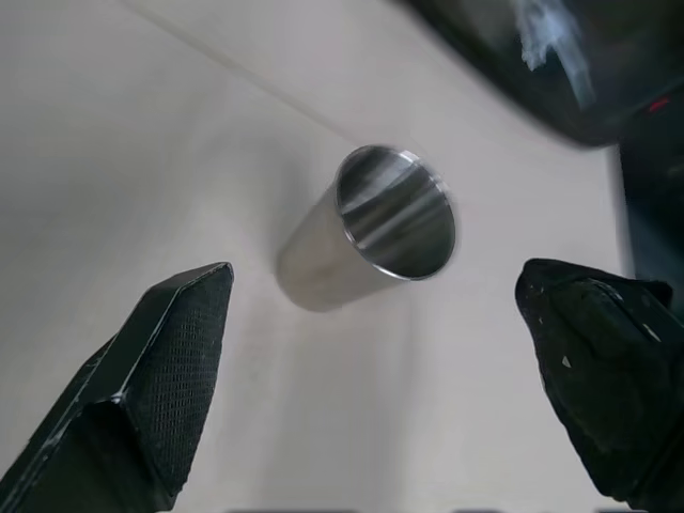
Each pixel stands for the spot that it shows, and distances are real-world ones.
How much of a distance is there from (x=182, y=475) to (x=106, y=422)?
2.1 centimetres

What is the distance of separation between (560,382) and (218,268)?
2.91 inches

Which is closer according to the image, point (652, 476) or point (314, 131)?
point (652, 476)

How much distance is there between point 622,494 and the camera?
0.067 m

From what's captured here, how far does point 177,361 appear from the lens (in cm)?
7.0

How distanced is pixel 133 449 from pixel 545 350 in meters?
0.077

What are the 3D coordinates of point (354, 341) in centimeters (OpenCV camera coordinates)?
(1.0, 4.9, 24.1)

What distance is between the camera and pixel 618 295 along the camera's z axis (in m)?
0.071

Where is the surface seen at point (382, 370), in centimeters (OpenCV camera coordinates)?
(2.6, 6.6, 24.3)

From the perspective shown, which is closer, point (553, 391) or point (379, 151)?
point (553, 391)

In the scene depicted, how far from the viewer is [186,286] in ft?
0.249

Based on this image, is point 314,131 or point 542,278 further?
point 314,131

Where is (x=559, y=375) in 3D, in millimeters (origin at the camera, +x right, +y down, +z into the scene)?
(43, 23, 81)

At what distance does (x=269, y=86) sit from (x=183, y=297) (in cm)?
24.2

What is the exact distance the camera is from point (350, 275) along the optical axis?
0.612ft

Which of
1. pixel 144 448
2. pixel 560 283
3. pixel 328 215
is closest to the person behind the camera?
pixel 144 448

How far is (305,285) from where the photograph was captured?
21.9 centimetres

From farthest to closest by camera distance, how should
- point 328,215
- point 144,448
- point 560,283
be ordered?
point 328,215
point 560,283
point 144,448

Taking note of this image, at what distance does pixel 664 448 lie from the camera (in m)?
0.061

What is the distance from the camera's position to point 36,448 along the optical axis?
0.052 meters

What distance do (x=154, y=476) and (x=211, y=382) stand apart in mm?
25

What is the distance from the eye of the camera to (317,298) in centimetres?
22.2
